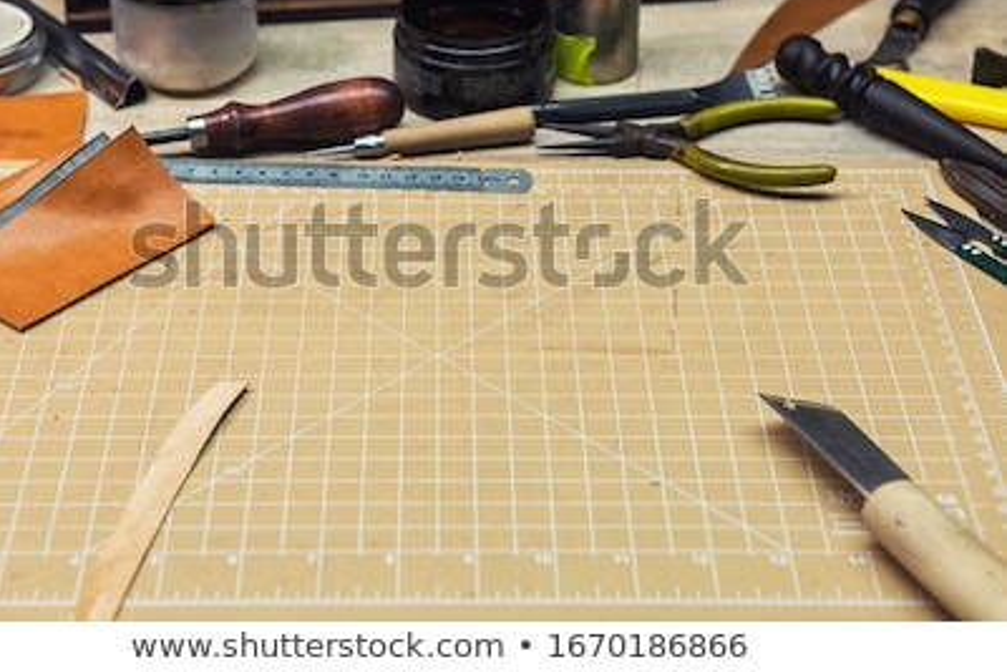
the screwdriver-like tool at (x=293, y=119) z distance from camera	1056mm.
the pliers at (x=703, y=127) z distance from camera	1069mm.
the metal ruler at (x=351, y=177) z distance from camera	1042mm.
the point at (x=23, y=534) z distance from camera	871mm.
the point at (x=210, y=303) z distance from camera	972mm.
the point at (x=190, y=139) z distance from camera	1056mm.
